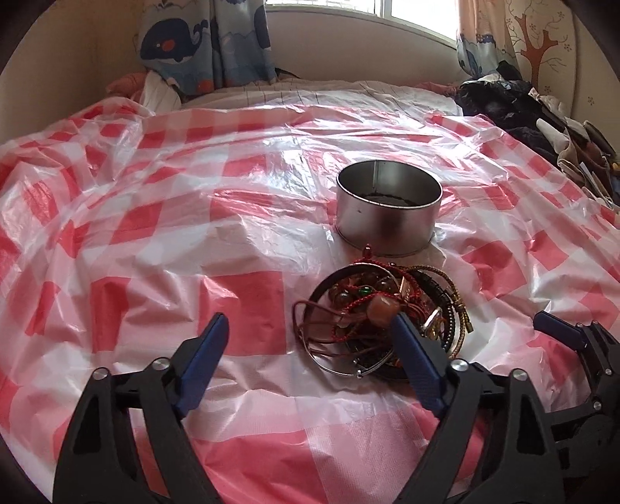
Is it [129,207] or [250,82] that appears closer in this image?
[129,207]

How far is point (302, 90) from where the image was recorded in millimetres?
727

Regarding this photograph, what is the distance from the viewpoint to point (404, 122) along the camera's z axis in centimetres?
52.1

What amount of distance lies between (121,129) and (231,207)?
0.431 meters

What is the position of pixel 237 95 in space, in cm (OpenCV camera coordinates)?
(-23.4, -52.4, 64.3)

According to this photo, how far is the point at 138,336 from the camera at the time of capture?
0.386 ft

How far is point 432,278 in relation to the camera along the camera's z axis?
15.0cm

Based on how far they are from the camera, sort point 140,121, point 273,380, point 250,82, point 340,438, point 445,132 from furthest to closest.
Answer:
point 250,82 → point 445,132 → point 140,121 → point 273,380 → point 340,438

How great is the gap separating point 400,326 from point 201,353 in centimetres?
8.5

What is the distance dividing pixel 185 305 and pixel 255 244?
0.224 feet

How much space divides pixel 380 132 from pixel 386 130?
20 mm

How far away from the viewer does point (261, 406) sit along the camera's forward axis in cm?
10.0

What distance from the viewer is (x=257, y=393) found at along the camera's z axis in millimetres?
107

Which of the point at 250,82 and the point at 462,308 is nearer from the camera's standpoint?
the point at 462,308

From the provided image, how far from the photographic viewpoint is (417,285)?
0.152 m

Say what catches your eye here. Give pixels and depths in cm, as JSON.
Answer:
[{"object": "round tin", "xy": [388, 211], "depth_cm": 17.0}, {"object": "red-checked sheet", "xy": [155, 217], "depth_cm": 19.8}]

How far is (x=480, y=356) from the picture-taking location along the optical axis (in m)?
0.120

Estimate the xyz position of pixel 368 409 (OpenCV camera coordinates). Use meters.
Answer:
(0.030, 0.078, 0.098)
